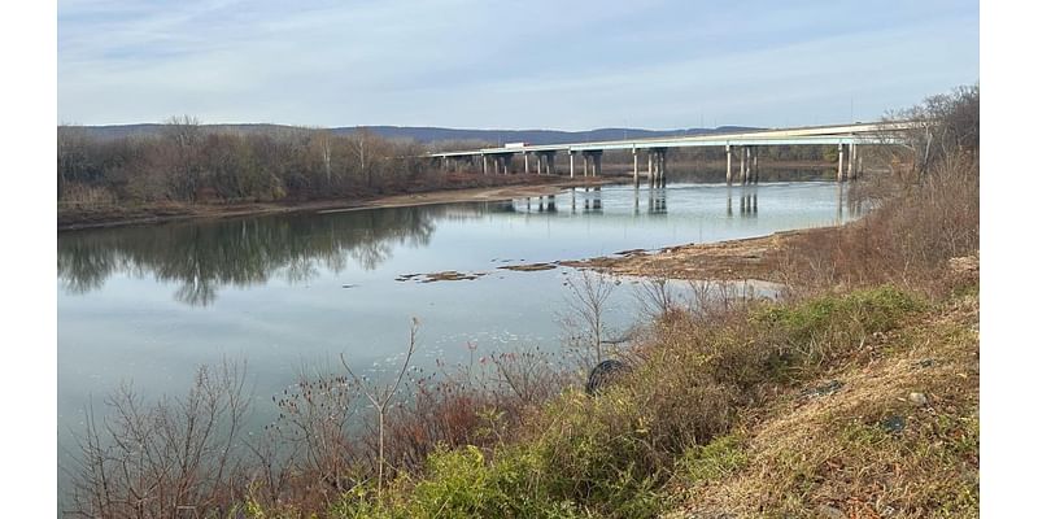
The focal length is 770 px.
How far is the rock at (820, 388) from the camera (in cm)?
659.8
